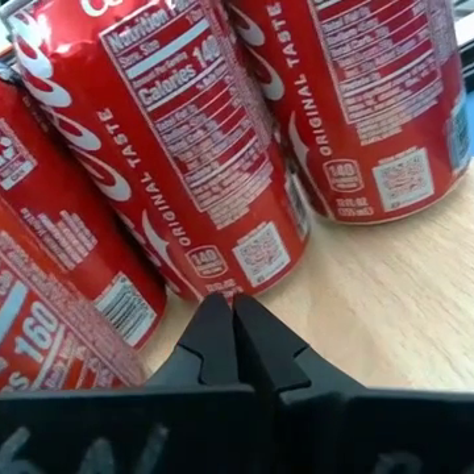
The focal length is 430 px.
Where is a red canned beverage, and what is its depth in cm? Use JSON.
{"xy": [357, 61], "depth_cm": 12.0}
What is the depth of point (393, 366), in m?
0.121
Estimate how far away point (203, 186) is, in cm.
13.0
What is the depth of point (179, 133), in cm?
12.0
